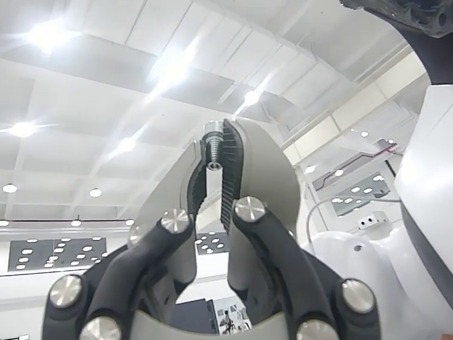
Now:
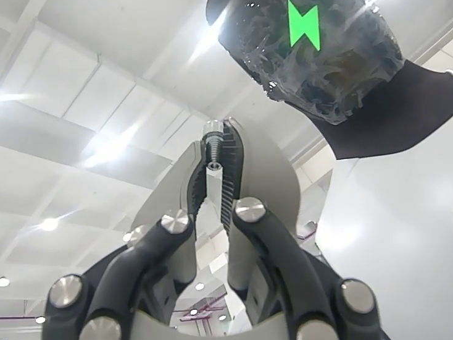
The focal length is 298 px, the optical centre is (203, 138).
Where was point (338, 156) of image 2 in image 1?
[435, 80]
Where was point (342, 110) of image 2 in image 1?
[451, 16]
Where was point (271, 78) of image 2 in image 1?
out of view
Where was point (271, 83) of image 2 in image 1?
out of view
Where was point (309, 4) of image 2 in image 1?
out of view
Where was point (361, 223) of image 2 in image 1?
out of view
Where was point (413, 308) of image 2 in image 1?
out of view
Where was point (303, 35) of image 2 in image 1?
out of view
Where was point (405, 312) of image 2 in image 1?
out of view
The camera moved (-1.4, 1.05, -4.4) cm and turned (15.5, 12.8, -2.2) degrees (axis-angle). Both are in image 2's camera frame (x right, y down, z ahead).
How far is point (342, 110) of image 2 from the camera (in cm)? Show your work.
Same point in image 1: (451, 16)
Lens distortion: too large to triangulate
Estimated depth ≈ 30.8 cm
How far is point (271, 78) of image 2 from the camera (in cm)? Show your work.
Same point in image 1: out of view, so can't triangulate
Estimated depth ≈ 33.8 cm
